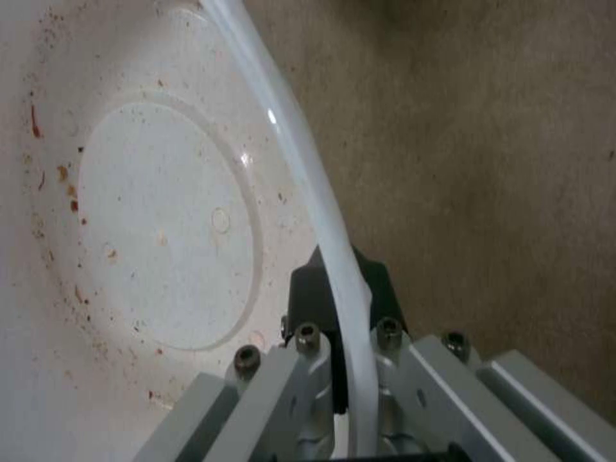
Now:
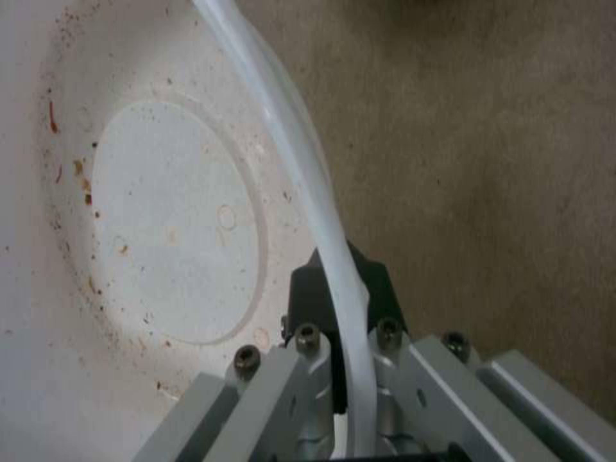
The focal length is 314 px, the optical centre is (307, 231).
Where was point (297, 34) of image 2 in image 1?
[286, 32]
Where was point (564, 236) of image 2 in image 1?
[561, 225]
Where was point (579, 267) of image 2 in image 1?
[577, 255]
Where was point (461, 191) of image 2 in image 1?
[457, 185]
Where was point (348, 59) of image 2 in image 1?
[340, 56]
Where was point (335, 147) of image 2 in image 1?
[328, 146]
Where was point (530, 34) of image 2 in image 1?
[522, 23]
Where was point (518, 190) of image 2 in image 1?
[515, 181]
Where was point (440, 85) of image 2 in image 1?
[433, 78]
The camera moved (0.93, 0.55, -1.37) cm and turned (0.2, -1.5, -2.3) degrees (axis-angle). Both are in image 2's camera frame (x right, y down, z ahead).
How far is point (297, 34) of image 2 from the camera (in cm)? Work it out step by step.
Same point in image 1: (286, 32)
Lens distortion: small, but non-square pixels can throw off triangulation
Estimated depth ~ 77.8 cm
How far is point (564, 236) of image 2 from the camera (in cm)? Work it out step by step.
Same point in image 1: (561, 225)
Lens distortion: small
Without the rotation = (561, 225) rotated by (-0.2, 1.5, 2.3) degrees = (575, 237)
Disparity in x = 575 - 564 = 11 px
Pixels from centre = 575 - 307 = 268 px
Depth = (focal length * move right - pixels from centre * move ahead) / disparity = (314 * 0.93 - 268 * (-1.37)) / 11 = (292.02 - (-367.16)) / 11 = 659.18 / 11 = 59.9 cm
